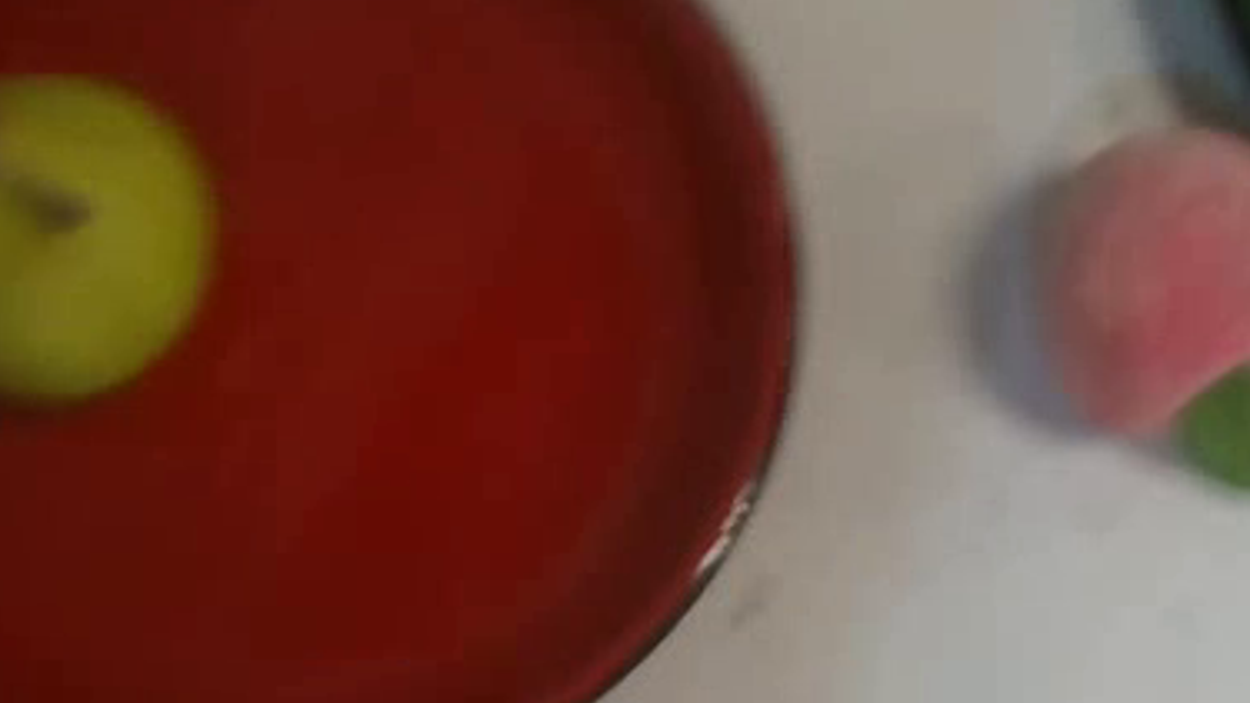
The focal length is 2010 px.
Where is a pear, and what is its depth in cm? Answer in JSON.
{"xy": [31, 231], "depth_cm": 45.4}
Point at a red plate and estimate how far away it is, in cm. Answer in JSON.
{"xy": [378, 468], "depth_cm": 49.7}
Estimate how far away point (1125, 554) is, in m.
0.516
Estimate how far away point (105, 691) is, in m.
0.479
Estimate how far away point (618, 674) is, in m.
0.482
